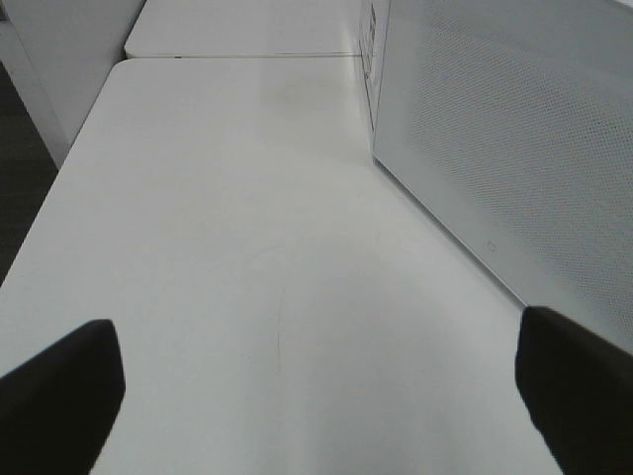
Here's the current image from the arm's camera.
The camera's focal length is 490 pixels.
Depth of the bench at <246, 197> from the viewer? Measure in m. 0.506 metres.
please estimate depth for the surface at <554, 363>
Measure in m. 0.104 metres.
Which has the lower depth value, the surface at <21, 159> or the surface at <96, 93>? The surface at <96, 93>.
